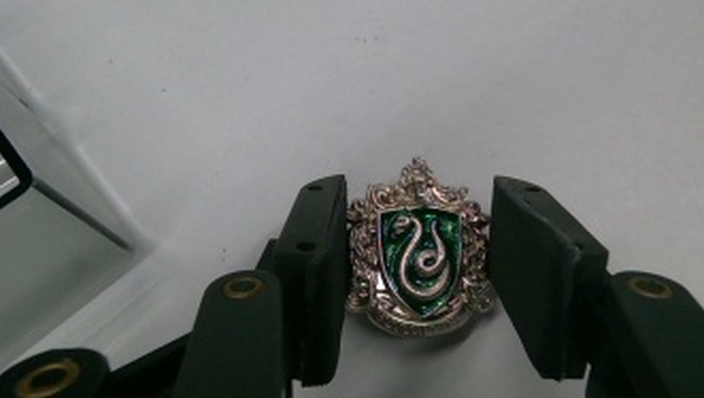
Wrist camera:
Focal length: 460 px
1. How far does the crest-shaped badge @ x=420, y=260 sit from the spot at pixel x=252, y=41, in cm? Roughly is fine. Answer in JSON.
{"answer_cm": 10}
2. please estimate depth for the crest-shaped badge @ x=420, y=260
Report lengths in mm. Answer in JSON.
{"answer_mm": 91}
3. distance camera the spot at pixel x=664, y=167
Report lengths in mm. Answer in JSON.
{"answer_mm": 118}
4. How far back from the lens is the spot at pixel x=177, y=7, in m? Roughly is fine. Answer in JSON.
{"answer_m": 0.16}
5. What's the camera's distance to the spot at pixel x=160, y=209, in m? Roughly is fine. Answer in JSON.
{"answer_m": 0.13}
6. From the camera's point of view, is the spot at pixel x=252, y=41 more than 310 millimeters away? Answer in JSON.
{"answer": false}
